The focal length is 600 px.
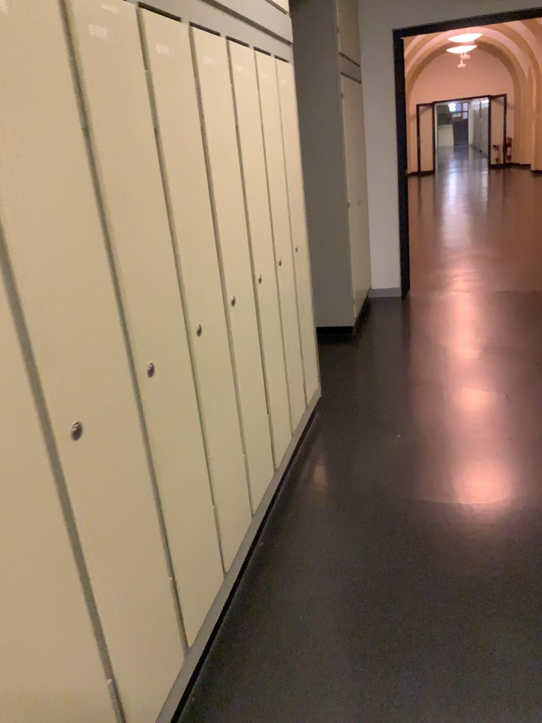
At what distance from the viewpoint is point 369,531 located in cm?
231

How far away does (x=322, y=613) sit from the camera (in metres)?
1.93

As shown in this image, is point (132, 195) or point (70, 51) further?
point (132, 195)

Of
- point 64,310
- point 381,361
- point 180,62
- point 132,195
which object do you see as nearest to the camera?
point 64,310

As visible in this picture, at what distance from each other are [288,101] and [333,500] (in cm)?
177

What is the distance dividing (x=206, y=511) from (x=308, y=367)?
4.69 feet

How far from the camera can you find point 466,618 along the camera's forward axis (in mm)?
1850

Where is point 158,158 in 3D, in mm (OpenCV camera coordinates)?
(-272, -476, 1471)

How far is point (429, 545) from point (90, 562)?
1.41 metres

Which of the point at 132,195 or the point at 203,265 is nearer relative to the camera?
the point at 132,195

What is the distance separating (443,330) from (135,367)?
3.55m

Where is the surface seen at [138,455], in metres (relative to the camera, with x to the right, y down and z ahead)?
(-0.30, 0.23, 1.36)

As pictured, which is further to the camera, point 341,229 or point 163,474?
point 341,229

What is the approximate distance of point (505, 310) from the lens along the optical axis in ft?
15.8

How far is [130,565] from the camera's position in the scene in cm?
131

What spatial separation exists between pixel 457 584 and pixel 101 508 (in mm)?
1312

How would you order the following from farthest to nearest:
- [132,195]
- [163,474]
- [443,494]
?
[443,494] > [163,474] > [132,195]

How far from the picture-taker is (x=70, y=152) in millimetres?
1115

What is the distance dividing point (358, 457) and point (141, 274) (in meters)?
1.76

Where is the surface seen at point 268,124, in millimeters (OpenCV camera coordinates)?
(-6, -925, 2438)

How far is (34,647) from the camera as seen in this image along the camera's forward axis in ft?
3.31

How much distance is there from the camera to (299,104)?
3.99 meters

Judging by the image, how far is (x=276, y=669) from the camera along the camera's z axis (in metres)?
1.74
